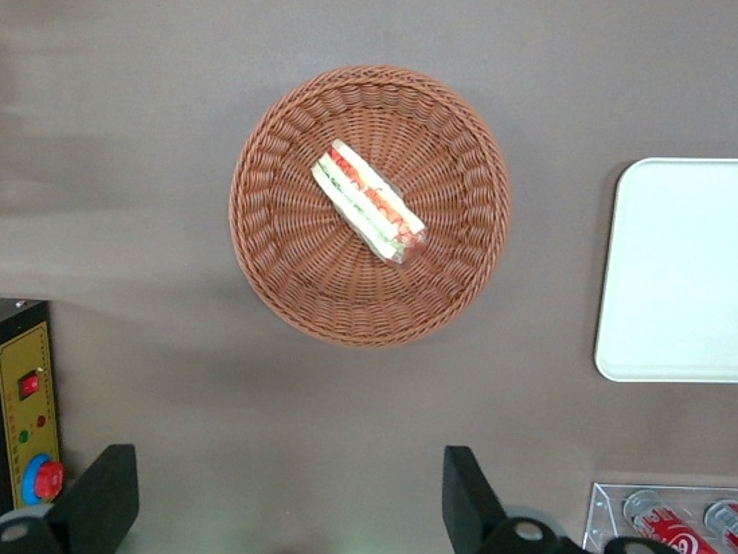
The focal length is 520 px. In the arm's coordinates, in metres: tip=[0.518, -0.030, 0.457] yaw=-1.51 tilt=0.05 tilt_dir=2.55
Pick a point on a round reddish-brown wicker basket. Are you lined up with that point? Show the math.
Round reddish-brown wicker basket: pixel (309, 266)
Going straight down, the gripper lands at: (331, 253)
Error right in the picture: about -0.025 m
Error up in the picture: about -0.016 m
Picture right, in the arm's axes = (cos(yaw), sin(yaw)) = (cos(-1.51), sin(-1.51)) = (0.061, -0.998)
Picture up, in the arm's axes = (-sin(yaw), cos(yaw)) = (0.998, 0.061)
Move = error right * picture right + error up * picture up = -0.025 * (0.061, -0.998) + (-0.016) * (0.998, 0.061) = (-0.017, 0.024) m
Goal = tip + move = (0.518, -0.030) + (-0.017, 0.024) = (0.501, -0.006) m
Distance to move = sqrt((-0.017)^2 + 0.024^2) = 0.029 m
Lined up (within 0.02 m)? 0.029 >= 0.02, so no
